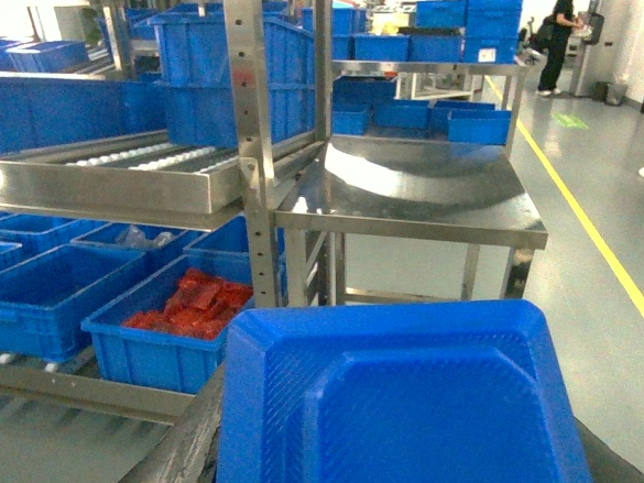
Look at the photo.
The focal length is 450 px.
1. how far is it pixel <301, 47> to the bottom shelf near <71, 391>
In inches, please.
around 44.6 inches
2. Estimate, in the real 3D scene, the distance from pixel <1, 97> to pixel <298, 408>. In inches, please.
around 44.5 inches
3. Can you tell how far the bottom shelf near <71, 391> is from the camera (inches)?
around 43.6 inches
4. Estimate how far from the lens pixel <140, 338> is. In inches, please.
around 39.7 inches
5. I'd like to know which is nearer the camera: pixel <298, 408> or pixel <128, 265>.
pixel <298, 408>
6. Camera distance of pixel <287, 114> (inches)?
around 51.2 inches
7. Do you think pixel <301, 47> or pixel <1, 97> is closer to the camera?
pixel <1, 97>
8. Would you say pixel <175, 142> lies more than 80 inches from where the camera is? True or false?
false
